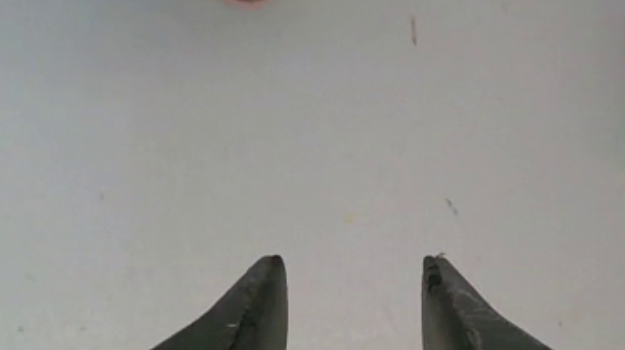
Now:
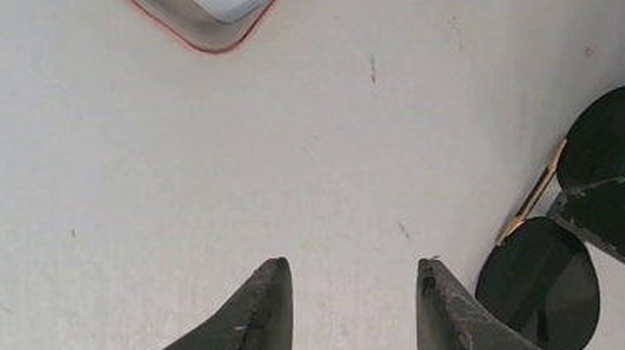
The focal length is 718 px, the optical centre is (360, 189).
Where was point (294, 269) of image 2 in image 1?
[334, 244]
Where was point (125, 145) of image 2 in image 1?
[157, 104]
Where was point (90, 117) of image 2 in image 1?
[121, 74]
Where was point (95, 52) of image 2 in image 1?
[127, 6]
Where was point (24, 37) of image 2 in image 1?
out of view
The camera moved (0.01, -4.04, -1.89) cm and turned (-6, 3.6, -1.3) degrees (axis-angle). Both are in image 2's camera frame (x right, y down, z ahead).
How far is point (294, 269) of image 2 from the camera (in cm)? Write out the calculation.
Same point in image 1: (334, 244)
Lens distortion: small
With the camera's turn undone = (334, 244) rotated by (6, -3.6, 1.3) degrees = (288, 168)
Disparity in y = 168 − 269 = -101 px
Pixels from centre = 168 − 189 = -21 px
Depth = (focal length × move down − pixels from centre × move ahead) ÷ disparity = (718 × (-4.04) − (-21) × (-1.89)) ÷ (-101) = (-2900.72 − 39.69) ÷ (-101) = -2940.41 ÷ (-101) = 29.1 cm
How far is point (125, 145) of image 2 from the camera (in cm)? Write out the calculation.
Same point in image 1: (157, 104)
Lens distortion: small
With the camera's turn undone = (157, 104) rotated by (6, -3.6, 1.3) degrees = (106, 19)
Disparity in y = 19 − 145 = -126 px
Pixels from centre = 19 − 189 = -170 px
Depth = (focal length × move down − pixels from centre × move ahead) ÷ disparity = (718 × (-4.04) − (-170) × (-1.89)) ÷ (-126) = (-2900.72 − 321.3) ÷ (-126) = -3222.02 ÷ (-126) = 25.6 cm
